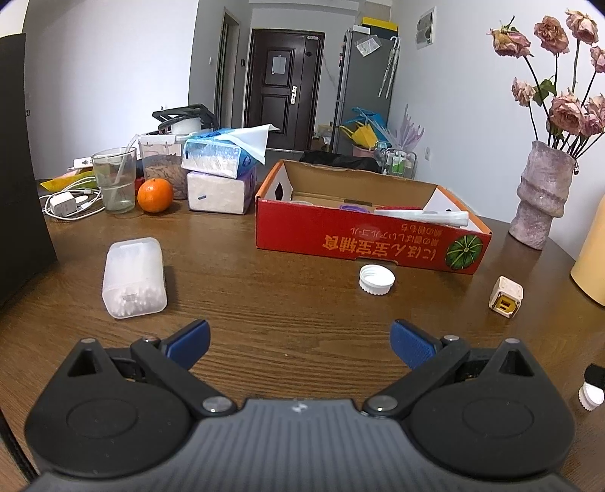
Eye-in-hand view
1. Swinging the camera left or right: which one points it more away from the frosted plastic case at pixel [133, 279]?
right
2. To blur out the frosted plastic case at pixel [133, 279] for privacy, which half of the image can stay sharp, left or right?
right
